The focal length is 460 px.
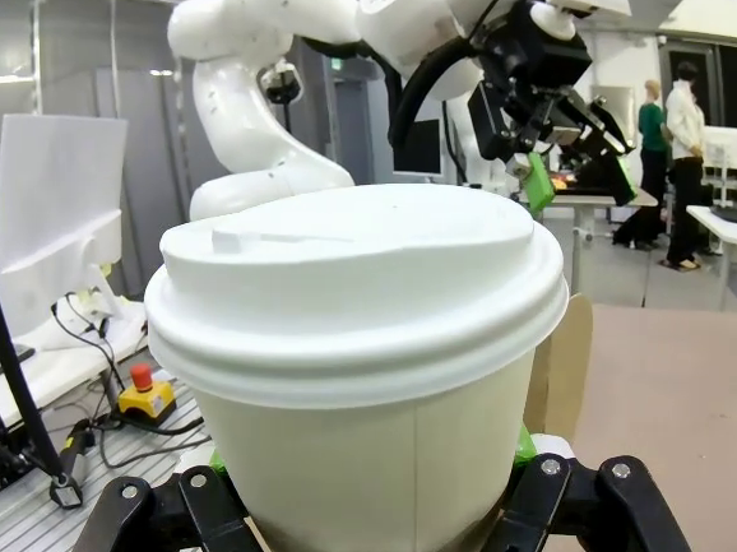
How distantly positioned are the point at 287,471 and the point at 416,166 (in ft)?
10.192

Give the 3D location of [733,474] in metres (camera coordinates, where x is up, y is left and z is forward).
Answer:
(-0.181, -0.338, 0.304)

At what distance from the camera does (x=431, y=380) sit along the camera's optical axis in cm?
6.8

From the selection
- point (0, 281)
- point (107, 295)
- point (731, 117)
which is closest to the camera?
point (0, 281)

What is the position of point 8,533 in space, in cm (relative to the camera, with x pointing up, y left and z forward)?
(-37.4, 52.6, 45.2)

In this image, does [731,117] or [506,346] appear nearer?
[506,346]

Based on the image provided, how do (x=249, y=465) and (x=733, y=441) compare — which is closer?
(x=249, y=465)

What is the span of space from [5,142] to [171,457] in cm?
55.4

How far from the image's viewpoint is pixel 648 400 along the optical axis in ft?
1.474

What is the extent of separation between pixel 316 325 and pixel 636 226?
4546 millimetres

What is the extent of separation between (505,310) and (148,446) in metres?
0.776

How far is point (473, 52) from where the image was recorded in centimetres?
36.1

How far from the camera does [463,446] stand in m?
0.080

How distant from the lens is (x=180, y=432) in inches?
27.14

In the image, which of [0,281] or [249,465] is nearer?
[249,465]

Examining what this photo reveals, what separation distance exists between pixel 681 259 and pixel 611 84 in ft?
9.647

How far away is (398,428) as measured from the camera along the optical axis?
73mm

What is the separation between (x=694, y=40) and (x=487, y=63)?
6.496m

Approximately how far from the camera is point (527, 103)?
0.329 meters

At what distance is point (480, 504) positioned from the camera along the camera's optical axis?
0.303 feet

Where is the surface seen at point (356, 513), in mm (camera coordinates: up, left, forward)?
(-46, 2, 82)

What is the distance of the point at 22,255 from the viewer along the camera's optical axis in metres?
0.645

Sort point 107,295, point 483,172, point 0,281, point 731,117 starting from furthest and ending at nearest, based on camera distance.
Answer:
point 731,117, point 483,172, point 107,295, point 0,281
